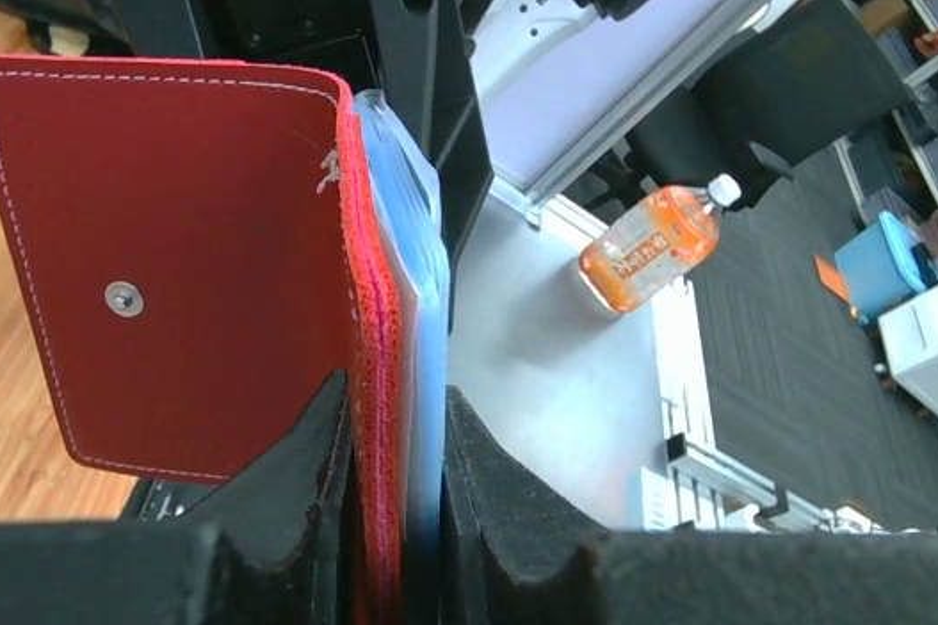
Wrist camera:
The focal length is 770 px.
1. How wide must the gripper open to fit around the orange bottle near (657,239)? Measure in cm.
9.3 cm
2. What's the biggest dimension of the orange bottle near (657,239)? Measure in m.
0.201 m
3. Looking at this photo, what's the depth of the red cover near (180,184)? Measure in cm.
14.5 cm
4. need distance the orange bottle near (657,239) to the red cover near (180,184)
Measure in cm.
79.0 cm
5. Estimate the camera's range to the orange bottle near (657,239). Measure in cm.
86.4 cm
